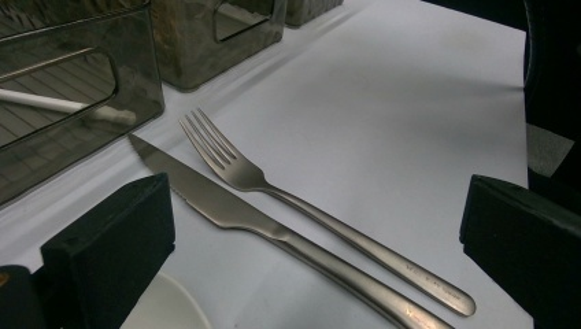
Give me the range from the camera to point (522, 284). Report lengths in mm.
69 mm
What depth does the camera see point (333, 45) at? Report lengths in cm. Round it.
34 cm
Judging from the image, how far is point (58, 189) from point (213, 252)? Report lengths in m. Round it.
0.10 m
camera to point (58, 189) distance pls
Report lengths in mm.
166 mm
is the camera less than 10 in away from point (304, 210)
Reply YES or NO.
YES
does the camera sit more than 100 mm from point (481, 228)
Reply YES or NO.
NO
